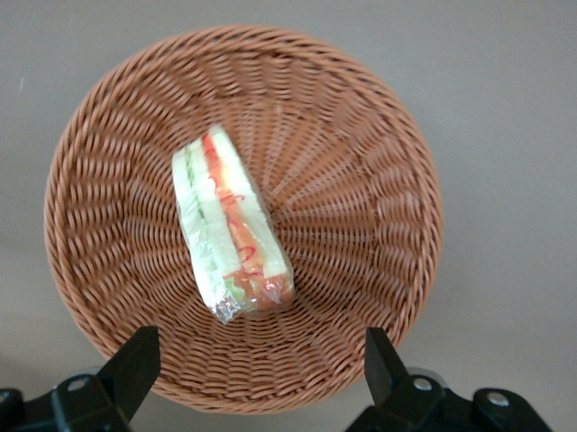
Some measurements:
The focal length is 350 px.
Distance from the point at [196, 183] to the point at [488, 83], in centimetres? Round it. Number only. 25
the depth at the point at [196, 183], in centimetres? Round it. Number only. 23
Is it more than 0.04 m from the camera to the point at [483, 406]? Yep.
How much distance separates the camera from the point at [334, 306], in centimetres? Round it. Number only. 31
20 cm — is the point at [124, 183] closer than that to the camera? Nope.
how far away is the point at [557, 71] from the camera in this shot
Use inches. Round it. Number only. 11
